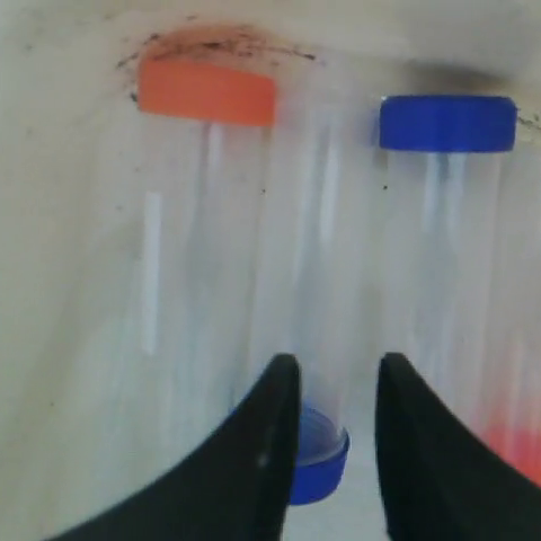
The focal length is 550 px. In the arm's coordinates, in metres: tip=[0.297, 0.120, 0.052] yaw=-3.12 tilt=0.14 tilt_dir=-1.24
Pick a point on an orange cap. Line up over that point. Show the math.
Orange cap: at (183, 89)
Going straight down, the gripper lands at: (345, 312)
Error right in the image ≈ -0.042 m
Error up in the image ≈ 0.065 m
Image right, in the arm's axes = (cos(yaw), sin(yaw)) = (cos(-3.12), sin(-3.12)) = (-1.000, -0.022)
Image up, in the arm's axes = (-sin(yaw), cos(yaw)) = (0.022, -1.000)
Move = error right · image right + error up · image up = -0.042 · (-1.000, -0.022) + 0.065 · (0.022, -1.000) = (0.043, -0.064) m
Target = tip + move = (0.297, 0.120) + (0.043, -0.064) = (0.340, 0.056) m
Distance to move = √(0.043² + (-0.064)²) = 0.077 m
Lined up to begin with (within 0.02 m)? 0.077 ≥ 0.02, so no
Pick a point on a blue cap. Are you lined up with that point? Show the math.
Blue cap: at (416, 123)
Going straight down, the gripper lands at: (345, 312)
Error right in the image ≈ 0.016 m
Error up in the image ≈ 0.059 m
Image right, in the arm's axes = (cos(yaw), sin(yaw)) = (cos(-3.12), sin(-3.12)) = (-1.000, -0.022)
Image up, in the arm's axes = (-sin(yaw), cos(yaw)) = (0.022, -1.000)
Move = error right · image right + error up · image up = 0.016 · (-1.000, -0.022) + 0.059 · (0.022, -1.000) = (-0.015, -0.059) m
Target = tip + move = (0.297, 0.120) + (-0.015, -0.059) = (0.282, 0.061) m
Distance to move = √((-0.015)² + (-0.059)²) = 0.061 m
Lined up (within 0.02 m)? 0.061 ≥ 0.02, so no
